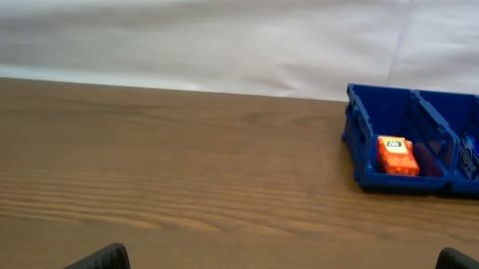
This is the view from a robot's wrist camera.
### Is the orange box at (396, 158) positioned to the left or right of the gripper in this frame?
To center on the orange box at (396, 158), the arm must translate right.

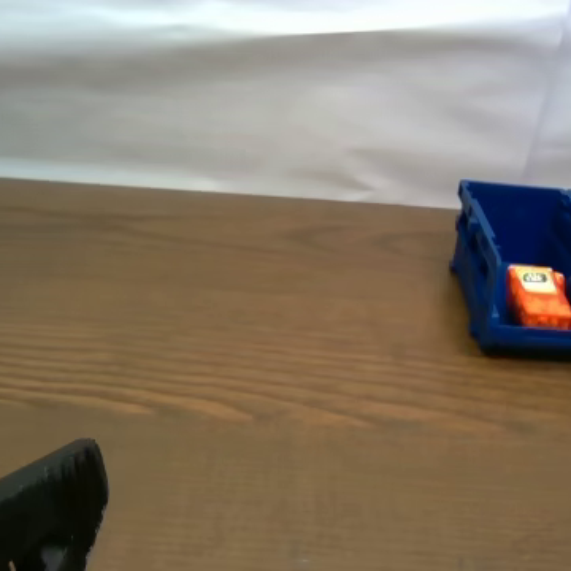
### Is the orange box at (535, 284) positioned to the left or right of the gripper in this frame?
To center on the orange box at (535, 284), the arm must translate right.

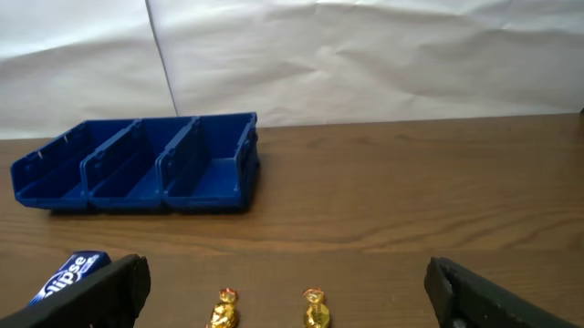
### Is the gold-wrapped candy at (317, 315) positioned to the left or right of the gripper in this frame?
To center on the gold-wrapped candy at (317, 315), the arm must translate right.

